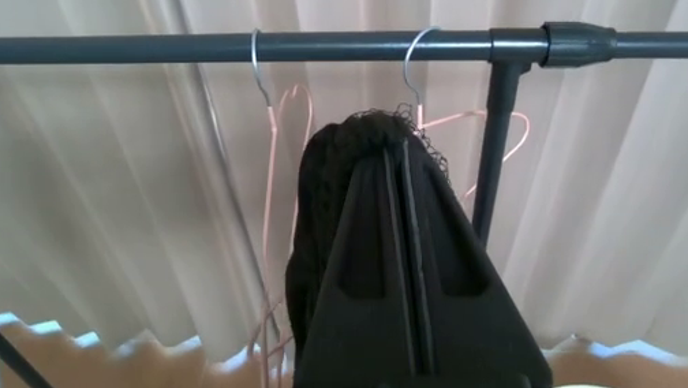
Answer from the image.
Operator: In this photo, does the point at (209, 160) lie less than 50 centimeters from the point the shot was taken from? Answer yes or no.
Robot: No
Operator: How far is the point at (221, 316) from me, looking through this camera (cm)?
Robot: 131.9 centimeters from the camera.
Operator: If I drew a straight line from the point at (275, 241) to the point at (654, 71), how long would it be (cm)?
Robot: roughly 84.1 centimeters
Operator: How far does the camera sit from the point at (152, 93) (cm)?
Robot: About 85.2 centimeters from the camera.
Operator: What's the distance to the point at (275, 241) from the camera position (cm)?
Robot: The camera is 107.5 centimeters from the point at (275, 241).
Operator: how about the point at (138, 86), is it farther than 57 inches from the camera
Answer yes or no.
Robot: No
